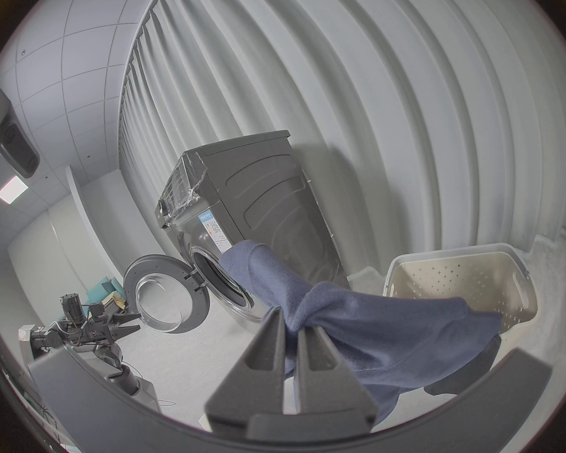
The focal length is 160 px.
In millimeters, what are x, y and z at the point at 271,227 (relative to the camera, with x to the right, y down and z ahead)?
(-31, 4, 427)

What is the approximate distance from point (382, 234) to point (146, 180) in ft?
9.34

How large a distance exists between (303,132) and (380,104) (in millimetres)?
333

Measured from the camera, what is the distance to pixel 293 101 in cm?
60.3

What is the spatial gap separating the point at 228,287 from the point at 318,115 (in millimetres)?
868

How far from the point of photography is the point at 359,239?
2.730ft

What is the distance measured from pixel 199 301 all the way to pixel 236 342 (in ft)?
1.22

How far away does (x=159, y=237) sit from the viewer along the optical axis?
10.233 feet

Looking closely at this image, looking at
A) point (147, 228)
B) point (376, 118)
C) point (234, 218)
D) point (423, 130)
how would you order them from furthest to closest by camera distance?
point (147, 228), point (376, 118), point (423, 130), point (234, 218)

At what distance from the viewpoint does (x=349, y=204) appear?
30.35 inches

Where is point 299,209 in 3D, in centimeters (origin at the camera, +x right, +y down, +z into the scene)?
(5.4, -5.5, 53.4)

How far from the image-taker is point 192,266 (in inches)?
28.60

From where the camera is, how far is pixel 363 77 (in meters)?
0.43

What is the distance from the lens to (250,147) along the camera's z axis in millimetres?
412

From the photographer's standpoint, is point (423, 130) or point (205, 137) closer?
point (423, 130)

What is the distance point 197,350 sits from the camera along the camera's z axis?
878 mm

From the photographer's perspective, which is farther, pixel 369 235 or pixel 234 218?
pixel 369 235
